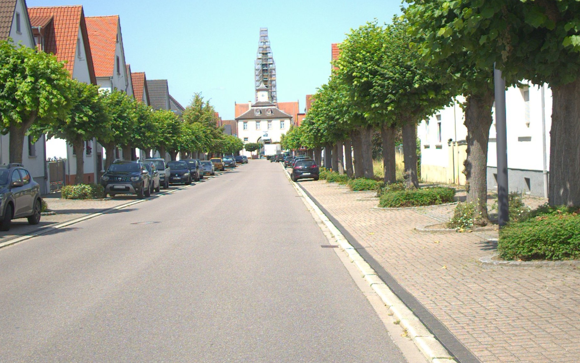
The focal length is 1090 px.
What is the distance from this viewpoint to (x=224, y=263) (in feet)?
50.9

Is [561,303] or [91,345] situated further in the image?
[561,303]

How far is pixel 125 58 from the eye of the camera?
255 ft

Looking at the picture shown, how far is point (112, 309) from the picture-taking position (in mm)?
10857

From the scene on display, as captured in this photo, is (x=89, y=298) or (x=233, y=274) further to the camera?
(x=233, y=274)

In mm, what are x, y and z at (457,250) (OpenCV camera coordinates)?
(2512, 1020, 16311)

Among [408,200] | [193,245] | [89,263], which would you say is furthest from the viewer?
[408,200]

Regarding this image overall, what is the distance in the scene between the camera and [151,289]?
12.5 m

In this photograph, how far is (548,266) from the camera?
520 inches

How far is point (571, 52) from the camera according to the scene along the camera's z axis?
521 inches

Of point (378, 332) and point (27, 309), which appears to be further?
point (27, 309)

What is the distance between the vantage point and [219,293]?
12.2 metres

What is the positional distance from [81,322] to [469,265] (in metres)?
5.95

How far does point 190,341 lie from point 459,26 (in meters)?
5.58

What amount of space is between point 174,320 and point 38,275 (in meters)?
5.11

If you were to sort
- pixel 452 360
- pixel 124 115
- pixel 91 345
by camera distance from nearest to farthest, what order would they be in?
pixel 452 360, pixel 91 345, pixel 124 115

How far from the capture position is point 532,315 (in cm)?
986

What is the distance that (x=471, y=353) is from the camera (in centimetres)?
823

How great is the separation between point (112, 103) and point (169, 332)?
35.2 metres

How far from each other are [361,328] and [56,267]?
23.6 ft

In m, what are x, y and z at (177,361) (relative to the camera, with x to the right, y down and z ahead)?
(-0.83, 1.33, 8.08)

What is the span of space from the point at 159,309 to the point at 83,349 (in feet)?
7.44

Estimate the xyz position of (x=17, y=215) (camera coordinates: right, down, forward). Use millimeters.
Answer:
(-6361, 780, 25361)
